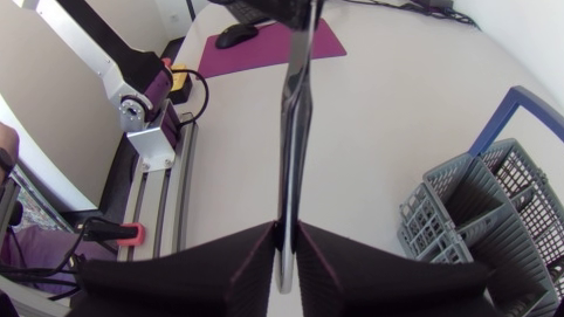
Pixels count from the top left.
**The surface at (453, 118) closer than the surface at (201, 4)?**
yes

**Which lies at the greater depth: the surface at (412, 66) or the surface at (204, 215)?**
the surface at (412, 66)

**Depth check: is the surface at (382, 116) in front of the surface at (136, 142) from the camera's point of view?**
no

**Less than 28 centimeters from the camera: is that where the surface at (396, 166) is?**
no

